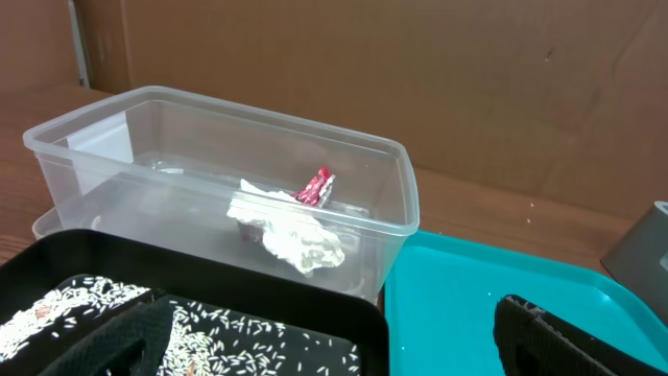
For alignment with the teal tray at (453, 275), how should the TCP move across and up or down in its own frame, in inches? It's 5.2 inches to the right and 7.1 inches down in the gripper's frame.
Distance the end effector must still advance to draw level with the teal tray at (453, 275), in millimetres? I'd say 227 millimetres.
